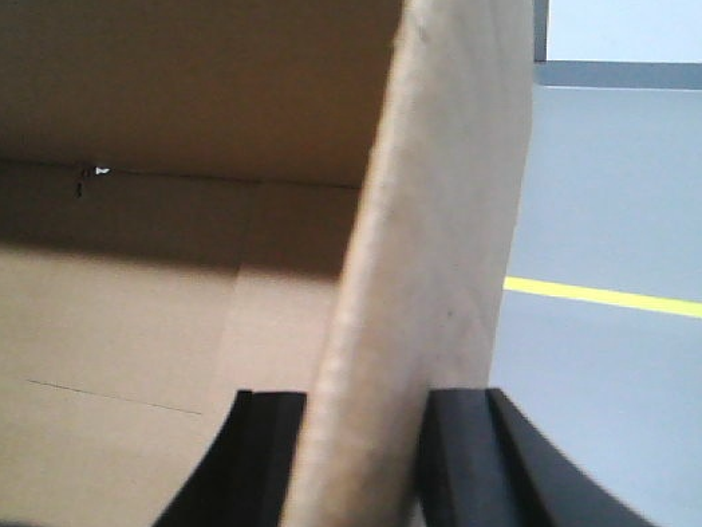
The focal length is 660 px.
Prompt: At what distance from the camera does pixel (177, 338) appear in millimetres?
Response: 365 millimeters.

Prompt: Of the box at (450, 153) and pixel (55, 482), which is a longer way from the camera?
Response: Pixel (55, 482).

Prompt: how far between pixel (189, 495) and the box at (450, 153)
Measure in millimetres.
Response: 65 millimeters.

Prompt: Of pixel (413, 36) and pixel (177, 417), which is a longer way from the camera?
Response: Pixel (177, 417).

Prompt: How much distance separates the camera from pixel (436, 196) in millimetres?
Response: 104 millimeters.

